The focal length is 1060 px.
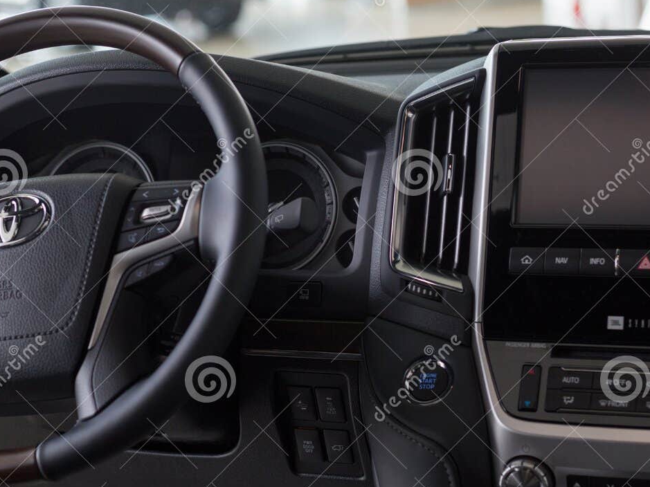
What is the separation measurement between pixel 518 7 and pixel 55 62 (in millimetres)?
1127

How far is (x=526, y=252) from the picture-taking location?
4.82 feet

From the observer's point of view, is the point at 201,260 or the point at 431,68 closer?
the point at 201,260

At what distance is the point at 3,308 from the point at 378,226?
554 mm

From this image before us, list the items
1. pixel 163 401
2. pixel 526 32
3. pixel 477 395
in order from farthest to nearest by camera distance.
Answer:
pixel 526 32
pixel 477 395
pixel 163 401

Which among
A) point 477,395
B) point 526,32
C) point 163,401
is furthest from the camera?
point 526,32

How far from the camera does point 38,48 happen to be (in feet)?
4.69

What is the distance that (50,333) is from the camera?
133cm

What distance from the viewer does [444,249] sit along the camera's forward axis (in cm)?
154

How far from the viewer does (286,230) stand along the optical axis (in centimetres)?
157

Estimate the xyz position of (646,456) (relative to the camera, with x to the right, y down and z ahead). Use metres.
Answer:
(0.43, 0.28, 1.41)

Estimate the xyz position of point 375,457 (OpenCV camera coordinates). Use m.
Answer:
(0.08, 0.32, 1.59)

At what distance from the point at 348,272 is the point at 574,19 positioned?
643 mm

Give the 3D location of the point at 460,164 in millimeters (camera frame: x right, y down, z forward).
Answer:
(195, -114, 1532)

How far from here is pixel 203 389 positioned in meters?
1.57

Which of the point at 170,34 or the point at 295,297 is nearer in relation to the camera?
the point at 170,34

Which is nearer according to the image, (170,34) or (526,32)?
(170,34)

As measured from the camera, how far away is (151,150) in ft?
5.86

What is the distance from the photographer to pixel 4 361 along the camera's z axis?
134 cm

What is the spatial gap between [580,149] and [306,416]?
0.59 m

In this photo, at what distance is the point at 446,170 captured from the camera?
1.54 m

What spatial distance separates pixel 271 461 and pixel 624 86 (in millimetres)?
793

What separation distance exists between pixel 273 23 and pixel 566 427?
9.68 ft
